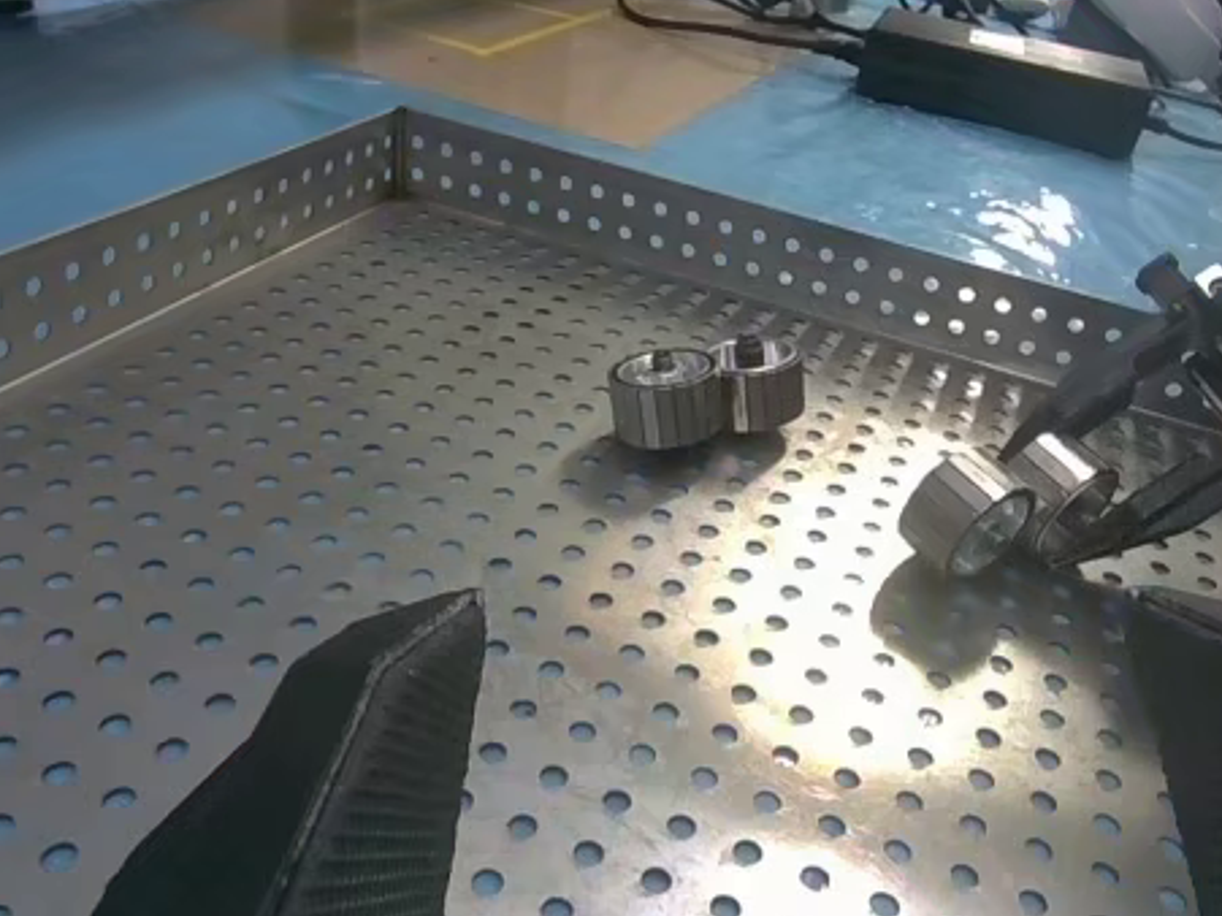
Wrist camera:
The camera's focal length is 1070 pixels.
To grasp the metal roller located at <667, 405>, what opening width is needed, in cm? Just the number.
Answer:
3.4
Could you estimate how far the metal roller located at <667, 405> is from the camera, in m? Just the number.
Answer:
0.319
